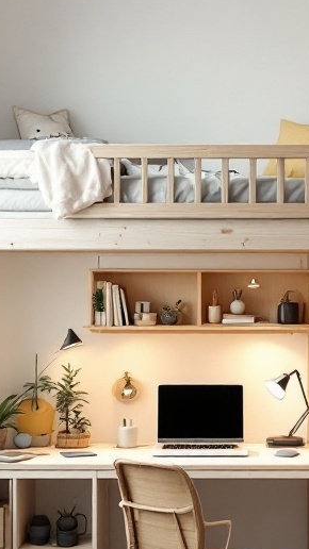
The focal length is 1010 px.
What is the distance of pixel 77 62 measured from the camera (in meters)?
4.89

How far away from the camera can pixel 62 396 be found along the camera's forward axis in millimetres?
4664

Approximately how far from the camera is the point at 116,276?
4.76 m

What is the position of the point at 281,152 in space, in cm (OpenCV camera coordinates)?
(51, -49, 405)

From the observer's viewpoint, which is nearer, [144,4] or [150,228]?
[150,228]

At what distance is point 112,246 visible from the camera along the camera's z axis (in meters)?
4.11

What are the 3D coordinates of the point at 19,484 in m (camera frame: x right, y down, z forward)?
(-0.57, 0.89, 4.26)

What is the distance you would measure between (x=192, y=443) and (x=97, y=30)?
2.02 m

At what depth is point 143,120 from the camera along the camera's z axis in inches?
192

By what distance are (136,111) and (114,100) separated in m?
0.12

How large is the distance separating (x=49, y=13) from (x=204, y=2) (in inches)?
29.2

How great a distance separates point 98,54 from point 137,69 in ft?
0.66

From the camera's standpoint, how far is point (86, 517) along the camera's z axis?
15.4 ft

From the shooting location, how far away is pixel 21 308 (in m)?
4.81

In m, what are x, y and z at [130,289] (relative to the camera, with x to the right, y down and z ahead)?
(-0.11, 0.07, 4.76)

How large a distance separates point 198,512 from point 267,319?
141 cm

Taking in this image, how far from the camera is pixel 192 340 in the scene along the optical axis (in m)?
4.76

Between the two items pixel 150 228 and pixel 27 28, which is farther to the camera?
pixel 27 28

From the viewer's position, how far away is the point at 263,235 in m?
4.06

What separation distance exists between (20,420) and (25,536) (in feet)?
1.76
